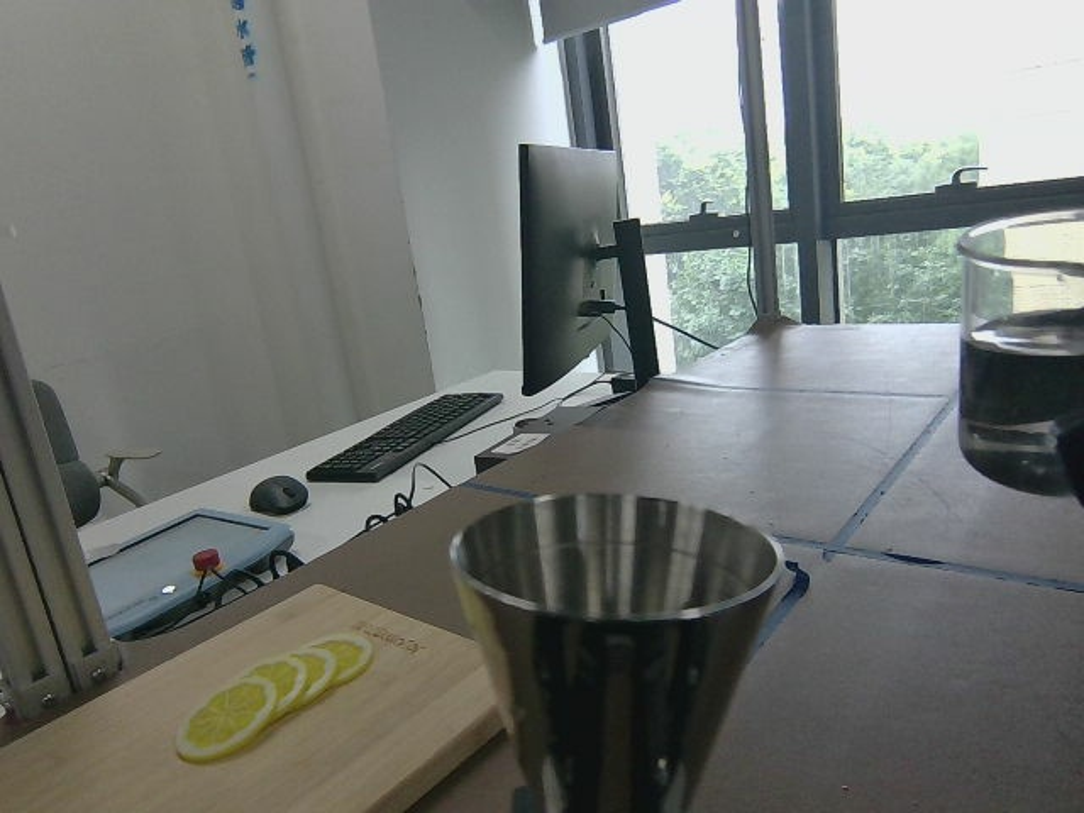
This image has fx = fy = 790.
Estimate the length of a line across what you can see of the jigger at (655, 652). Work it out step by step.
Real size ≈ 3.8 cm
Endpoints: (481, 652), (752, 652)
Size in the image = 752 − 481 = 271 px
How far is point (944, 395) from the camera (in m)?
0.898
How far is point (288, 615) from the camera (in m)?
0.574
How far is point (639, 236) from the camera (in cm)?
120.1
